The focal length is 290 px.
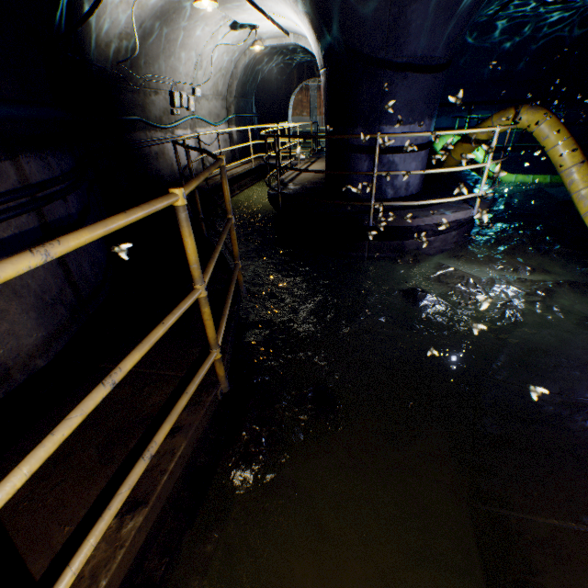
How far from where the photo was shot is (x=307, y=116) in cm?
2948

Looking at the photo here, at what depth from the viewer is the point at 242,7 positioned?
22.8ft

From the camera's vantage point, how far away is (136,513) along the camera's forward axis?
1.34 metres

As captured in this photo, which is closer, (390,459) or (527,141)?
(390,459)

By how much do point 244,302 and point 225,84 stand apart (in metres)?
10.1

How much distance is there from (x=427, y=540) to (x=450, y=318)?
2598 mm

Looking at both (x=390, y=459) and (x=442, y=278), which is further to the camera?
(x=442, y=278)

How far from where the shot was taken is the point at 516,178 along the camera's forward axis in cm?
1005

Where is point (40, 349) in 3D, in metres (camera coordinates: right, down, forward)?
(-1.86, 0.41, 2.17)

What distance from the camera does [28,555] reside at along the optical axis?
1.22 meters

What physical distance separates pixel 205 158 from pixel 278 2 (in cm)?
537

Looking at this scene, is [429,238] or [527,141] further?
[527,141]

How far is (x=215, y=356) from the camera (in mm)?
1826

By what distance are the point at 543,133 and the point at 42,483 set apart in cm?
806

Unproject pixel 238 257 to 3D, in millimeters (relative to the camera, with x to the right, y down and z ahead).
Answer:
(-555, -362, 2934)

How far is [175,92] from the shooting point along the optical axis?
8.21 meters

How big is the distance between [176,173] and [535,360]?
949 cm

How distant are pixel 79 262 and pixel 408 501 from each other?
3.38 metres

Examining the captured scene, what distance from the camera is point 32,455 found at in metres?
0.82

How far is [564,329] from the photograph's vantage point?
3.57 m

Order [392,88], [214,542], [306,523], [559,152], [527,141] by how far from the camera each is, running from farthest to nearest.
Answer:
1. [527,141]
2. [559,152]
3. [392,88]
4. [306,523]
5. [214,542]

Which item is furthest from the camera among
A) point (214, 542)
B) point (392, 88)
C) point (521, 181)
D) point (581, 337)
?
point (521, 181)

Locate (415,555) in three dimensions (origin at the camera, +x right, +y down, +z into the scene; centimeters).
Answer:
(80, 172, 193)
